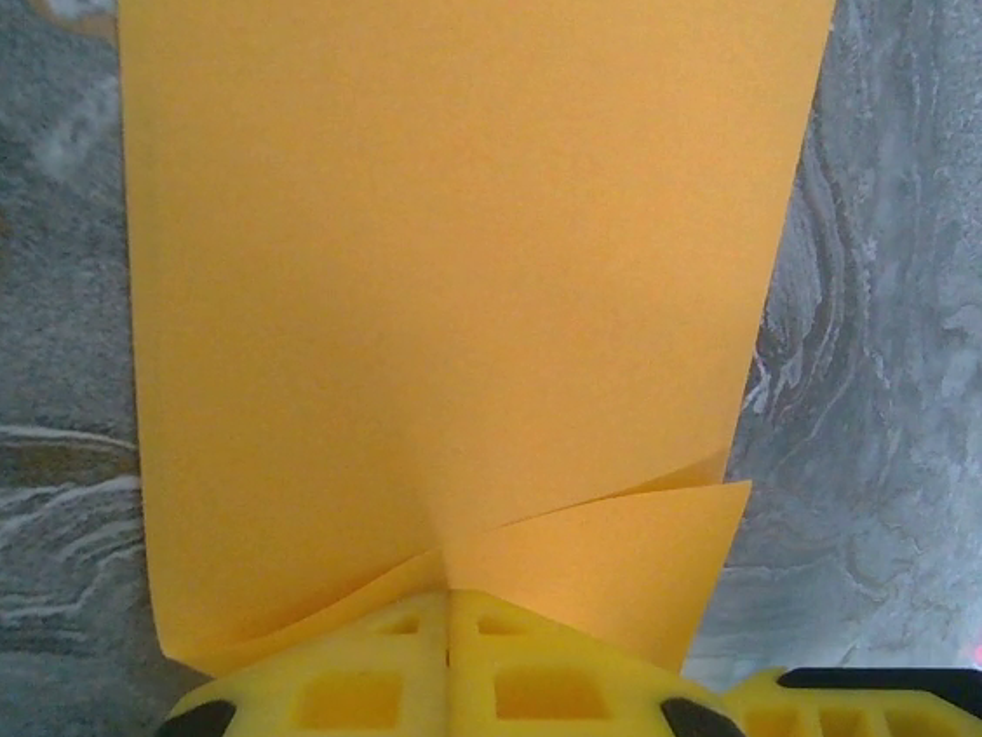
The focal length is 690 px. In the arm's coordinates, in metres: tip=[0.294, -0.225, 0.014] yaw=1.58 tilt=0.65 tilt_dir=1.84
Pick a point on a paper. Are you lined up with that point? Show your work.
Paper: pixel (457, 202)
Where the gripper would land if lowered straight down: (436, 625)
Offset right in the image ≈ 0.002 m
Offset up in the image ≈ 0.056 m
Image right, in the arm's axes = (cos(yaw), sin(yaw)) = (cos(1.58), sin(1.58)) = (-0.009, 1.000)
Image up, in the arm's axes = (-sin(yaw), cos(yaw)) = (-1.000, -0.009)
Move = offset right × image right + offset up × image up = 0.002 × (-0.009, 1.000) + 0.056 × (-1.000, -0.009) = (-0.056, 0.001) m
Goal = tip + move = (0.294, -0.225) + (-0.056, 0.001) = (0.238, -0.224) m
Distance to move = √((-0.056)² + 0.001²) = 0.056 m
Lined up (within 0.02 m)? 0.056 ≥ 0.02, so no
